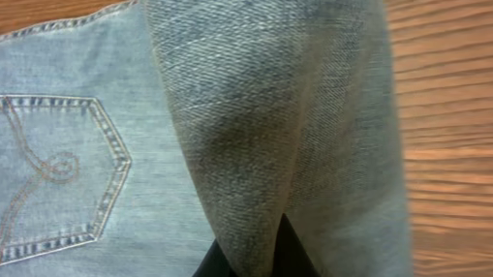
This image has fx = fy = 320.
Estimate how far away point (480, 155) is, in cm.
20.6
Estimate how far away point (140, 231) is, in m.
0.235
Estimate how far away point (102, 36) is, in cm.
25.5
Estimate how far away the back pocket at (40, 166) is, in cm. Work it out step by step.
Real span ≈ 12.8 cm
Opposite edges: (40, 253), (41, 95)
Span in the image = √((41 − 40)² + (253 − 95)²) = 158 px
Depth = focal length × real span / span in the image = 320 × 12.8 / 158 = 25.9 cm
